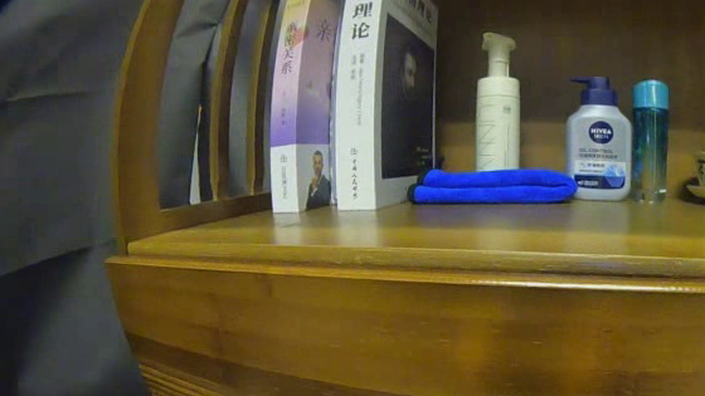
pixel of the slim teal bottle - <651, 140>
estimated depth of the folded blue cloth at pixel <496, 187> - 33.3 cm
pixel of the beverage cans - beverage cans not found
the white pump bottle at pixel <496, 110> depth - 39.0 cm
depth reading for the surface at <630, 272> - 12.5 cm
